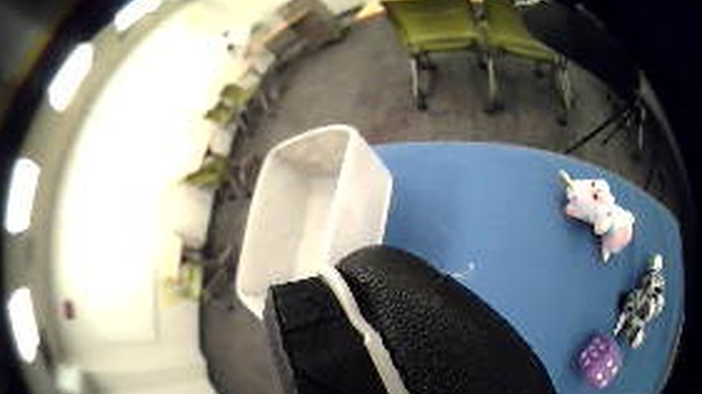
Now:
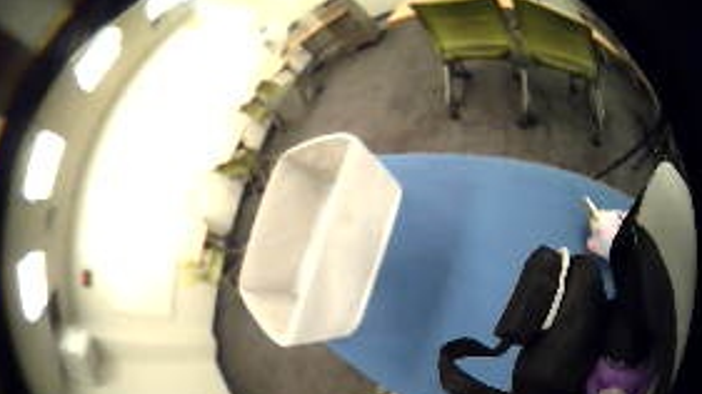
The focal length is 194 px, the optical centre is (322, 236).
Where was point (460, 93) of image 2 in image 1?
[427, 85]
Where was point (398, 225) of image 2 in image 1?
[392, 210]
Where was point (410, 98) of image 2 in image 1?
[377, 93]
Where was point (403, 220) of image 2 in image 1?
[397, 205]
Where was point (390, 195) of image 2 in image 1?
[384, 182]
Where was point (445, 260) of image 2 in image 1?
[442, 236]
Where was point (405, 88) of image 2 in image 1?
[371, 84]
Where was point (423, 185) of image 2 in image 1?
[411, 171]
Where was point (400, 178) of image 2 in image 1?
[388, 165]
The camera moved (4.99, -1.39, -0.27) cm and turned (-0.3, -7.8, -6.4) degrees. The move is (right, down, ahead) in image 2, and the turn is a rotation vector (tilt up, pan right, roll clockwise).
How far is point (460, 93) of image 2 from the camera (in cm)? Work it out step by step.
Match in image 1: (427, 85)
Lens distortion: too large to triangulate
Estimated depth ≈ 88.8 cm
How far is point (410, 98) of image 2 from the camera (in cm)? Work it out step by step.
Match in image 1: (377, 93)
Lens distortion: too large to triangulate
Estimated depth ≈ 116.1 cm
